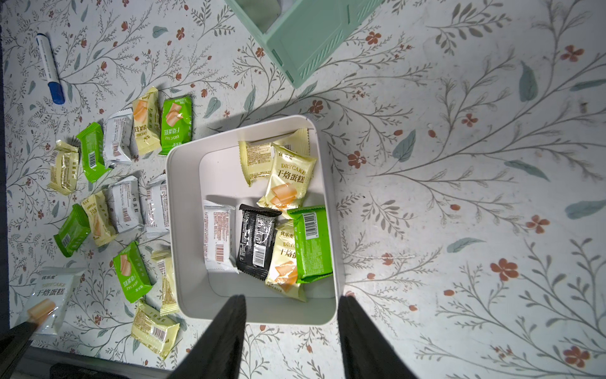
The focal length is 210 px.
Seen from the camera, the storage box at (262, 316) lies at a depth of 22.0cm.
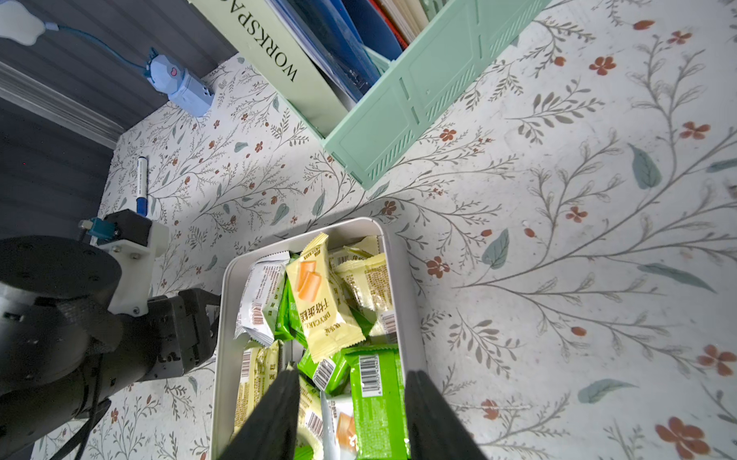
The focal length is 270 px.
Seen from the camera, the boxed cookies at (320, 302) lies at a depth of 21.6cm.
